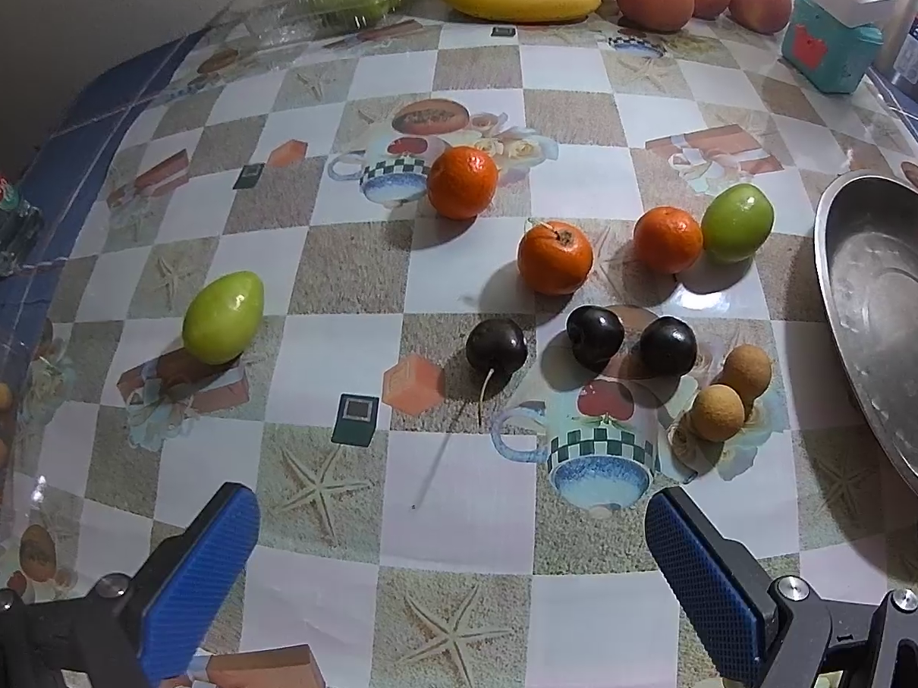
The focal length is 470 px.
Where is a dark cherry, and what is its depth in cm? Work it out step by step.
Position in the image: (593, 328)
Edges: (568, 316), (615, 352)
Apparent span = √((615 - 568)² + (352 - 316)²) = 59 px
True span ≈ 2.7 cm
Distance from the camera = focal length × true span / apparent span = 470 × 2.7 / 59 = 21.5 cm
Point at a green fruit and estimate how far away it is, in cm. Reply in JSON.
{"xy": [222, 318], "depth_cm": 21.6}
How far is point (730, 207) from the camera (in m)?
0.205
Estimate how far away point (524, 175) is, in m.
0.267
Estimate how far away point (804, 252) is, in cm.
22.5
